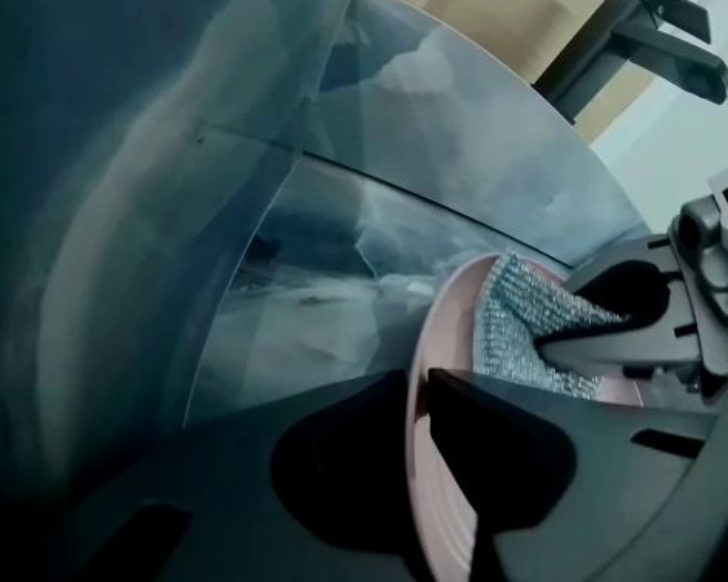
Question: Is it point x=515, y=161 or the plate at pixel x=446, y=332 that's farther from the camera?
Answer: When point x=515, y=161 and the plate at pixel x=446, y=332 are compared by camera distance, the farther is point x=515, y=161.

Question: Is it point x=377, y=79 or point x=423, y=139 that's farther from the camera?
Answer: When point x=377, y=79 and point x=423, y=139 are compared by camera distance, the farther is point x=423, y=139.

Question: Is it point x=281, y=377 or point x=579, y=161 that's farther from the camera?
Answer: When point x=281, y=377 and point x=579, y=161 are compared by camera distance, the farther is point x=579, y=161.

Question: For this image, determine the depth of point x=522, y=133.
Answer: The camera is separated from point x=522, y=133 by 0.125 m.

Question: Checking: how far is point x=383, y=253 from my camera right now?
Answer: In this image, the depth of point x=383, y=253 is roughly 0.148 m.

